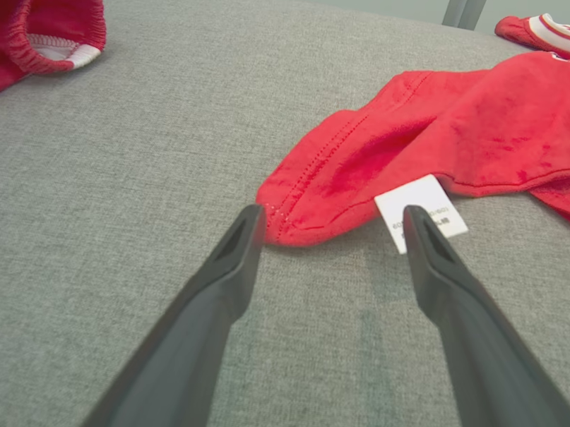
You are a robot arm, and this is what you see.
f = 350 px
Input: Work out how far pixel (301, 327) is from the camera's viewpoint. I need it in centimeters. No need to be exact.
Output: 14
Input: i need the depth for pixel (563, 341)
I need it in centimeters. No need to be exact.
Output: 13
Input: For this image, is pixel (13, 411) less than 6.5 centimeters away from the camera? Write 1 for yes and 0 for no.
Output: 0
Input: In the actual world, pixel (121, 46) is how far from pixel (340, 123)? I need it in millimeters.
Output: 188
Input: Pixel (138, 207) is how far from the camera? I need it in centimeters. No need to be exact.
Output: 17
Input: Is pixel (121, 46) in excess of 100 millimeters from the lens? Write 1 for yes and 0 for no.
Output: 1
